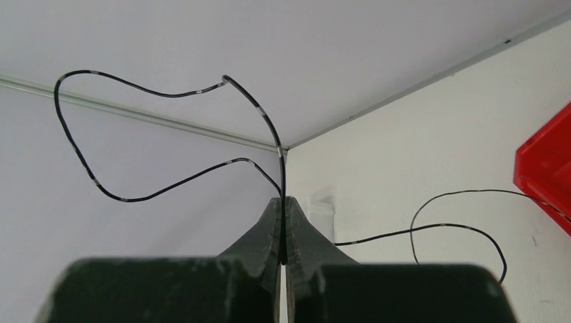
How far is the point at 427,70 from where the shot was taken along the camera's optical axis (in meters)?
0.58

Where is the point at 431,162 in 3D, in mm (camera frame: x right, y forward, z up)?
(264, 542, -1)

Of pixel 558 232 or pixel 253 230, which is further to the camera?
pixel 558 232

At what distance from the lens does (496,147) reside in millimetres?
443

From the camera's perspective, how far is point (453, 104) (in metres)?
0.53

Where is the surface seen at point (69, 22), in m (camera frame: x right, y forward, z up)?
(-0.426, 0.597, 0.273)

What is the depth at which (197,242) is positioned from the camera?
1004 mm

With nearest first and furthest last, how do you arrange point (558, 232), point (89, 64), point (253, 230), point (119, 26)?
point (253, 230) < point (558, 232) < point (119, 26) < point (89, 64)

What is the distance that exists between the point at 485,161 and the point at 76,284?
0.53 meters

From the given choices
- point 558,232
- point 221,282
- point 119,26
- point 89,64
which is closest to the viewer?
point 221,282

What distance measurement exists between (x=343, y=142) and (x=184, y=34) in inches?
18.38

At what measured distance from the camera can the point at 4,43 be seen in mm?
692

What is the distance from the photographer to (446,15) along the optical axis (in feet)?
1.49

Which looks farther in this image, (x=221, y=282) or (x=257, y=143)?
(x=257, y=143)

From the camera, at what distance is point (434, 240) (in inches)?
19.82

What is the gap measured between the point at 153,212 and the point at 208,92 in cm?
43.8

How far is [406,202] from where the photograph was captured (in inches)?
22.76

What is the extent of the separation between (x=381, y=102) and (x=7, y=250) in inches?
41.21

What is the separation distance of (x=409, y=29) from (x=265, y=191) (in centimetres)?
77.5

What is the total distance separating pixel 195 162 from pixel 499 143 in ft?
2.88

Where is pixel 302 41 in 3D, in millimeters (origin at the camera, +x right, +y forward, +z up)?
(31, 566, 223)

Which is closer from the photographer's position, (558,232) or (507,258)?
(558,232)

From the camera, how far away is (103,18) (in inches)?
22.56
